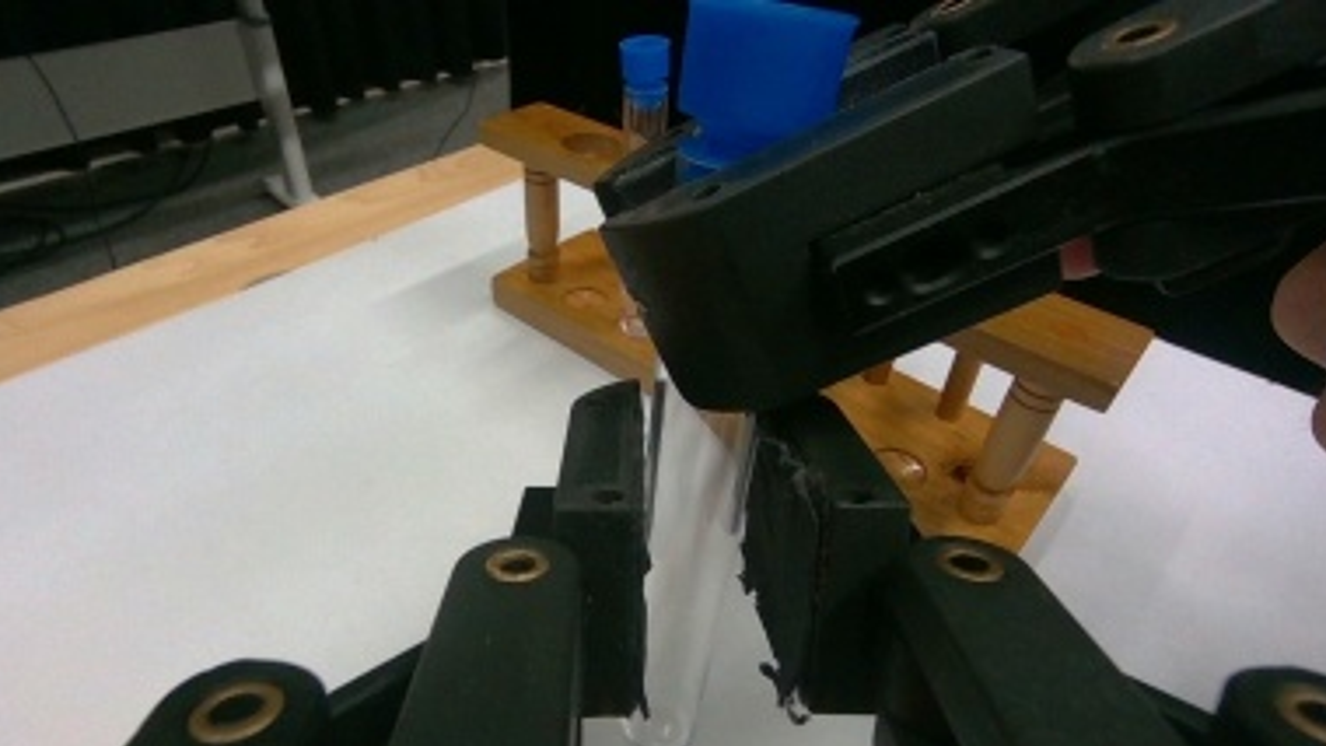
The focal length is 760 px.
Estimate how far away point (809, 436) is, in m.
0.084
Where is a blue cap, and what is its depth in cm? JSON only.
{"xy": [764, 47], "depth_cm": 7.0}
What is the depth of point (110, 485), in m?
0.264
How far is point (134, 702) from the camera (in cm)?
20.6
